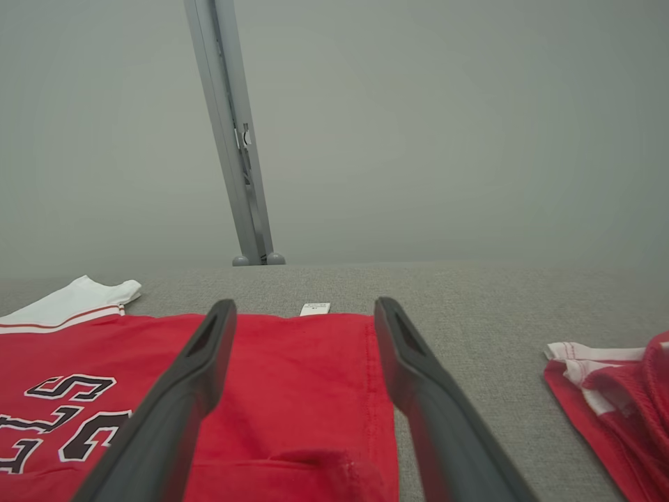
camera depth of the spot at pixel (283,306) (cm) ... 34
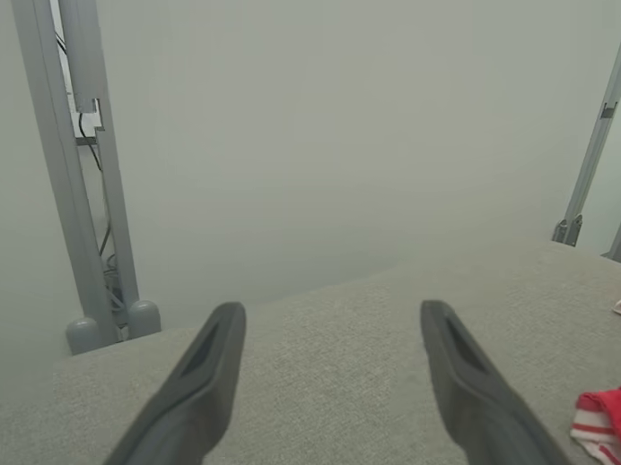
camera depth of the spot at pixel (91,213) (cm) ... 57
